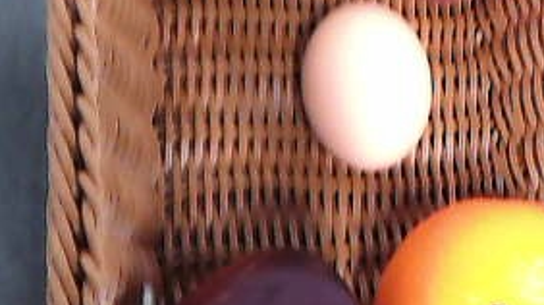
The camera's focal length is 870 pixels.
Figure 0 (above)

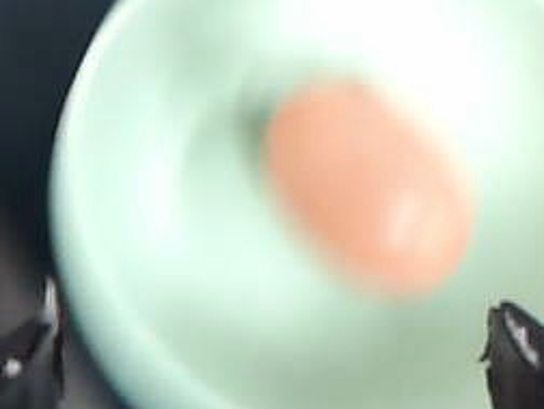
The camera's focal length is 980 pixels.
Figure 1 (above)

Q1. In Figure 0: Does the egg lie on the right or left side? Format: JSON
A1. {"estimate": "right"}

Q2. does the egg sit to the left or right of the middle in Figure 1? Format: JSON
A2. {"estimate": "right"}

